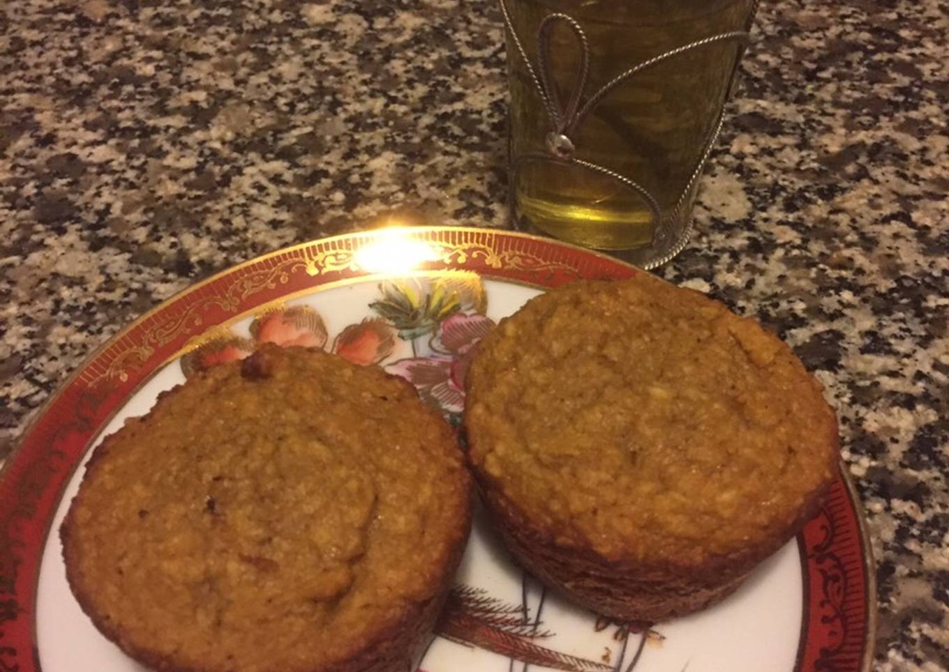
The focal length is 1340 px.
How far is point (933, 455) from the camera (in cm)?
31.0
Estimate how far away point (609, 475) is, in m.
0.259
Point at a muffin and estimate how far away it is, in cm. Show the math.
Location: (645, 444)
Edge pixels: (468, 387), (821, 500)
Span in pixels = sqrt((821 - 468)^2 + (500 - 387)^2) = 371 px
True span ≈ 7.3 cm
Distance from the camera = focal length * true span / span in pixels = 1340 * 7.3 / 371 = 26.4 cm
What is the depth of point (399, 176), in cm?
37.7
